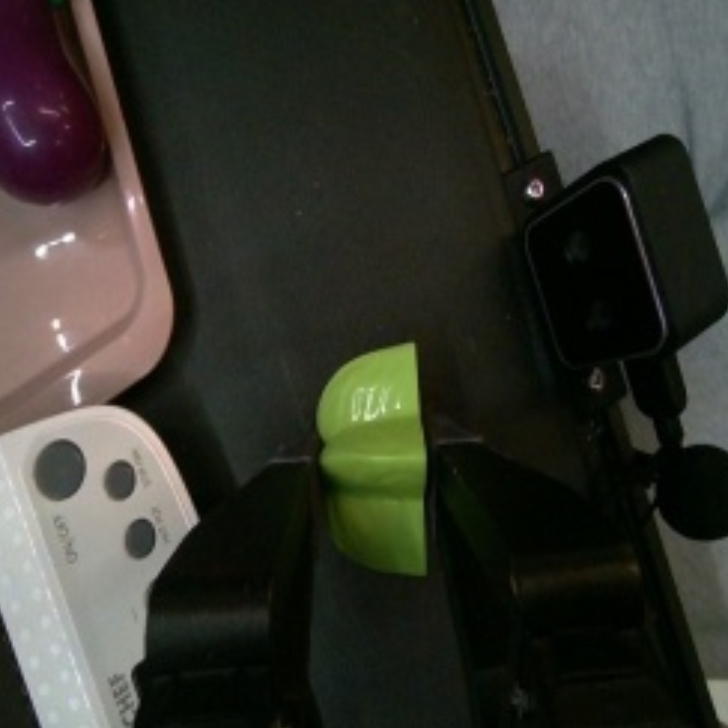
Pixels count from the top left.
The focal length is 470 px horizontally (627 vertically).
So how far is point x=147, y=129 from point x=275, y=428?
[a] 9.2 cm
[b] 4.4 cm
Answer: [a] 9.2 cm
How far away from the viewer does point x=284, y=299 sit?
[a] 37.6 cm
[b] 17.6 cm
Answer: [b] 17.6 cm
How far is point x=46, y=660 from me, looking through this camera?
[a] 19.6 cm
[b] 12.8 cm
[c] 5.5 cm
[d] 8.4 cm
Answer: [b] 12.8 cm
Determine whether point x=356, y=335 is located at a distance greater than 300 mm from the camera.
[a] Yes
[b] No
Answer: [b] No
